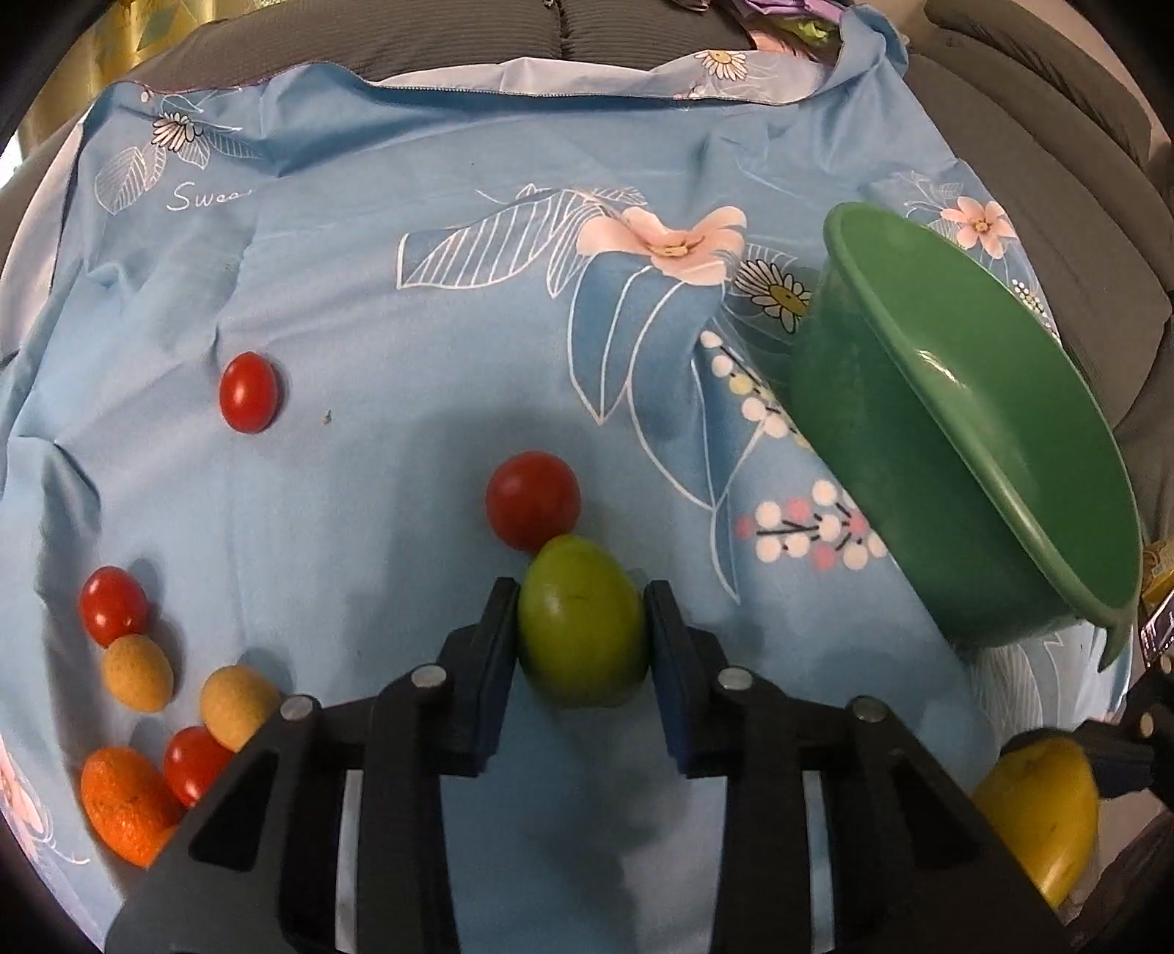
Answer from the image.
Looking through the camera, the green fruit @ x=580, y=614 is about 9.7 centimeters away.
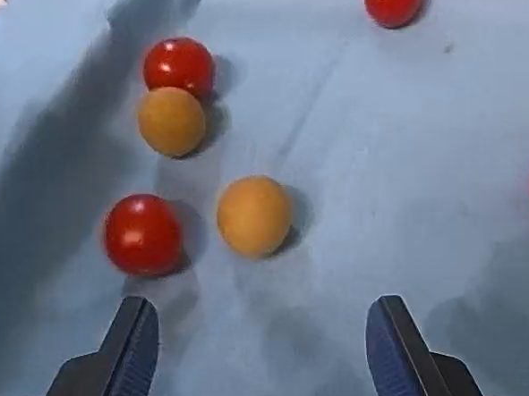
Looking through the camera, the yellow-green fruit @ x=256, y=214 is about 17.7 centimeters away.
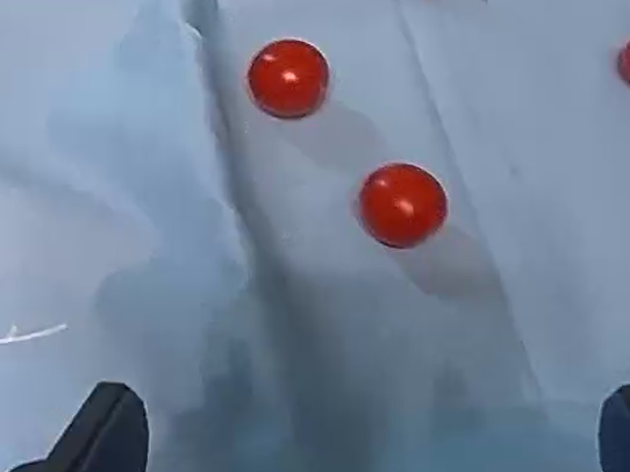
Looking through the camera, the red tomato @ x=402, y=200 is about 24.1 centimeters away.
